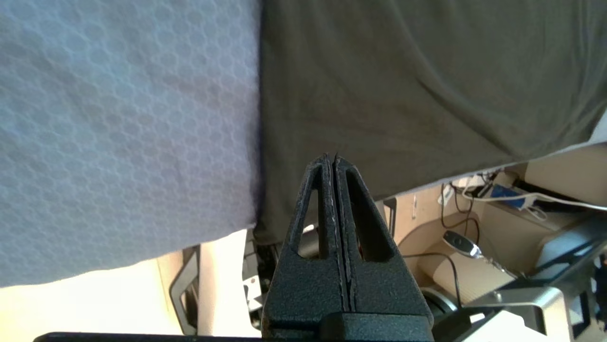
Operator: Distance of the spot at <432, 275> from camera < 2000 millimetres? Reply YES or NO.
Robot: YES
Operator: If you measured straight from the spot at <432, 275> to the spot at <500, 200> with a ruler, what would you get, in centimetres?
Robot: Somewhere around 45.3 centimetres.
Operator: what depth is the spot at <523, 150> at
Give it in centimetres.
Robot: 35.2 centimetres or so.
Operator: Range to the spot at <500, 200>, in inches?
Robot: Roughly 52.1 inches from the viewpoint.
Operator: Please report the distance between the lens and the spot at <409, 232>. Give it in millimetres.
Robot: Roughly 1176 millimetres.
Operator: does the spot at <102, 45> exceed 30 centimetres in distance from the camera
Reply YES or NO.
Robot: NO
